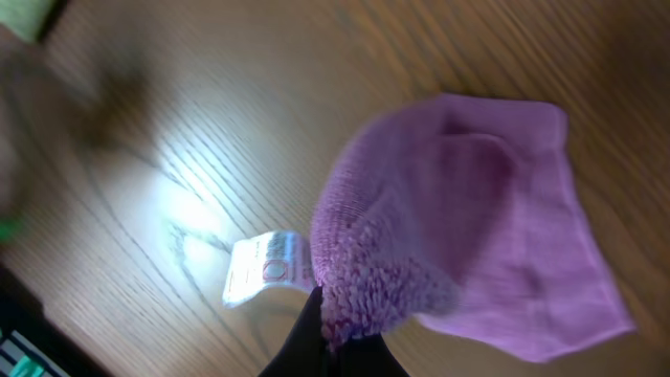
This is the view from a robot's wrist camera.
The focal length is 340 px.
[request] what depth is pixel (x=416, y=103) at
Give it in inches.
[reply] Approximately 10.3 in.
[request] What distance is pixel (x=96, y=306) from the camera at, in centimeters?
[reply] 31.6 cm, roughly.
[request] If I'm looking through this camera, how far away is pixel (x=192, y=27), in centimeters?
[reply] Estimated at 26.3 cm.
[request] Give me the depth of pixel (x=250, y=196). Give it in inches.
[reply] Its depth is about 11.2 in.
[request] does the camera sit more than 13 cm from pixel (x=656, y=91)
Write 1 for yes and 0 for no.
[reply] 1
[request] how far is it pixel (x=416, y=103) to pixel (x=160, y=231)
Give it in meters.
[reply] It comes to 0.242 m.
